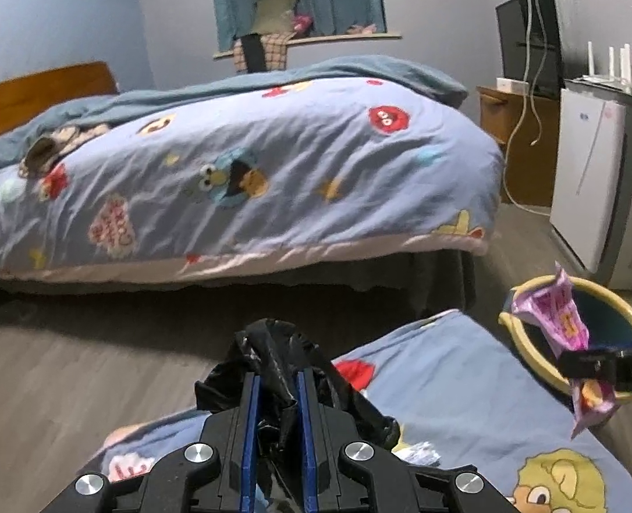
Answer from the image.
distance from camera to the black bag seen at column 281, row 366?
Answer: 0.120 m
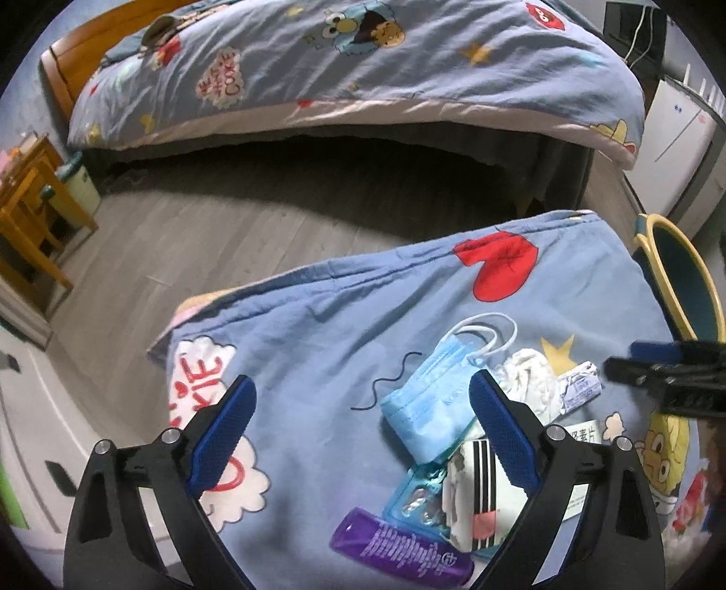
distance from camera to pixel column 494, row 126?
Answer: 0.324 m
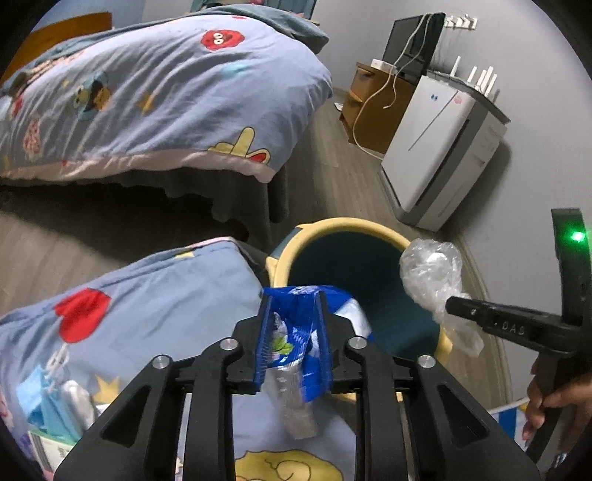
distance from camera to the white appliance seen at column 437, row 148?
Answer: 0.617 m
